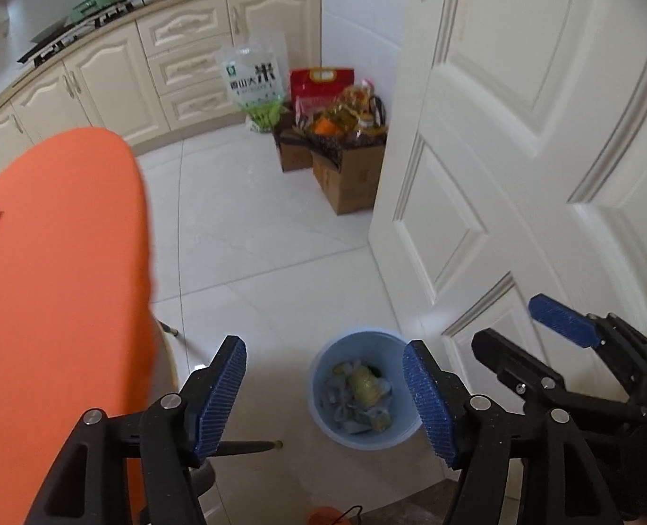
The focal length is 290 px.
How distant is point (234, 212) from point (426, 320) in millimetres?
833

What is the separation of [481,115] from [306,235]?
821 mm

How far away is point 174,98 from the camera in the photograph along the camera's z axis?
1.208 meters

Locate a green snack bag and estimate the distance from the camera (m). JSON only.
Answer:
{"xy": [362, 382], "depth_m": 0.719}

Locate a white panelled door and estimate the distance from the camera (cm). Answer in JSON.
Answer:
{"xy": [534, 151], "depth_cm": 24.0}

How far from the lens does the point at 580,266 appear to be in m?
0.215

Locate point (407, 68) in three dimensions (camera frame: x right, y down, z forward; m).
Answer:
(0.150, -0.349, 0.451)

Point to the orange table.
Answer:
[53, 293]

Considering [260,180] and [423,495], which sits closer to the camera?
[423,495]

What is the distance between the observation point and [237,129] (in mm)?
1463

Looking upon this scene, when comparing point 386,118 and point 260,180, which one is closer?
point 386,118

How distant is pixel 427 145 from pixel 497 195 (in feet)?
0.625

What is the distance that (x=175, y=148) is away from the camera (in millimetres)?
1396

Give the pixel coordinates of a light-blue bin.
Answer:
(364,439)

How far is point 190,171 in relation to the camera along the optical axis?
1285 millimetres

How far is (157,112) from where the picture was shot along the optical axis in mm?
1238

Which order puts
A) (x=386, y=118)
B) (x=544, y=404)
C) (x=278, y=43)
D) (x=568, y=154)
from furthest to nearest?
1. (x=278, y=43)
2. (x=386, y=118)
3. (x=568, y=154)
4. (x=544, y=404)

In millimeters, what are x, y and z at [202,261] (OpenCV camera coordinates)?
(-429, -4, 1025)

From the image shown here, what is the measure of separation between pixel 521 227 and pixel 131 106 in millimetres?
1633

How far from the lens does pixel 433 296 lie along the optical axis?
57.8cm

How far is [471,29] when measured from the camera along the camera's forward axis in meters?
0.255

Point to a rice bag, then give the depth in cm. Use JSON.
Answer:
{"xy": [256, 80], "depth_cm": 118.8}
